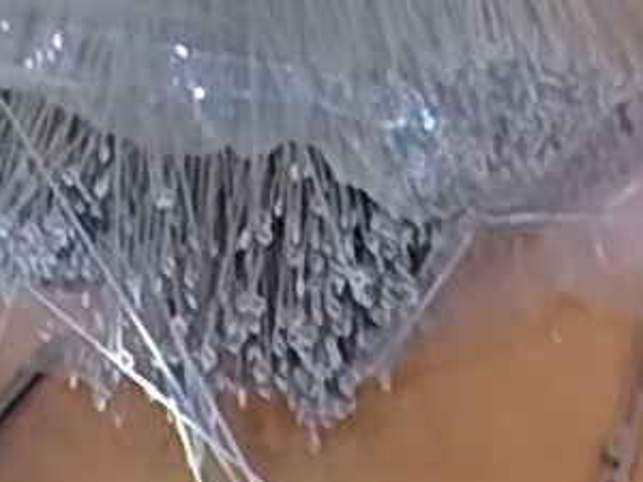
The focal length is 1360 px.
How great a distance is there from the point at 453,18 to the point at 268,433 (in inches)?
3.94

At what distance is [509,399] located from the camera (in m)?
0.309

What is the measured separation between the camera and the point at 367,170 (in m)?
0.288

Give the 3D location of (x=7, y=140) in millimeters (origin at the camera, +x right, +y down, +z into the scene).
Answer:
(-68, -22, 292)

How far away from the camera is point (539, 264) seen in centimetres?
31.3

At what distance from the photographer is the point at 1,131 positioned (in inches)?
11.51

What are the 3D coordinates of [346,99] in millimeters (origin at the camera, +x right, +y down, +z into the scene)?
(5, -31, 295)

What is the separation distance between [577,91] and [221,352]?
0.094 metres

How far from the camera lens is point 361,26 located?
0.305 metres

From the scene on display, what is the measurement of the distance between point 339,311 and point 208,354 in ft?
0.094

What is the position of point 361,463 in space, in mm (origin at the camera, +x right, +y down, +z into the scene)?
(9, 48, 297)

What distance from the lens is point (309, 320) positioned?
0.930ft

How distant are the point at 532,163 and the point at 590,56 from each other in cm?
2.7

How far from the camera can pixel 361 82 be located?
0.296 metres

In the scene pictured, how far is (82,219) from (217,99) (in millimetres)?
40

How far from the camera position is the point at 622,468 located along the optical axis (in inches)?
11.58

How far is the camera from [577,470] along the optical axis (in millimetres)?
297
